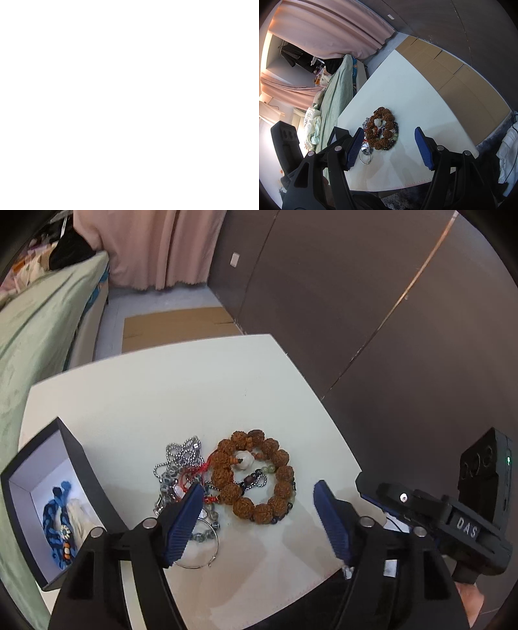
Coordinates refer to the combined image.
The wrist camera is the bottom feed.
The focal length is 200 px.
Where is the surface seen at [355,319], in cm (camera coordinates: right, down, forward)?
(29.7, -34.7, 48.9)

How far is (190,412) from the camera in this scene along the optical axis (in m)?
0.22

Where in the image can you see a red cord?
(197, 471)

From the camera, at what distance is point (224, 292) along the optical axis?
1117 millimetres

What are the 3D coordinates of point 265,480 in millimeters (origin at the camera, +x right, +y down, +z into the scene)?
(6, 50, 203)

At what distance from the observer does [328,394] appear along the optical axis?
683 millimetres

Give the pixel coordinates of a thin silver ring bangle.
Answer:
(207, 549)

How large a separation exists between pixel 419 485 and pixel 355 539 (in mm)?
591

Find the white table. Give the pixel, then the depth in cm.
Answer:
(136, 407), 19.7 cm

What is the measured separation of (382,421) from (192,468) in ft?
1.83

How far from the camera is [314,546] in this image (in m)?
0.18

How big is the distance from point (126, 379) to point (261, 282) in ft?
2.96

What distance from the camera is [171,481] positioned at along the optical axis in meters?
0.17

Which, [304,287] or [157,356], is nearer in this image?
[157,356]

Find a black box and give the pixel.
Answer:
(78, 465)

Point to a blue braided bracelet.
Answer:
(55, 520)

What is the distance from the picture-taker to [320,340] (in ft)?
2.10

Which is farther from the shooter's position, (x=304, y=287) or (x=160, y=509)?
(x=304, y=287)

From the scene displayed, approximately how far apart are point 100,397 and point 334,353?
2.159ft

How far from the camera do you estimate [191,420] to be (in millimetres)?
212

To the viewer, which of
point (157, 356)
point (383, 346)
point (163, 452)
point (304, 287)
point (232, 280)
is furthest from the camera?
point (232, 280)

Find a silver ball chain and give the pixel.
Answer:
(181, 456)

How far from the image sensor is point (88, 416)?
170 mm
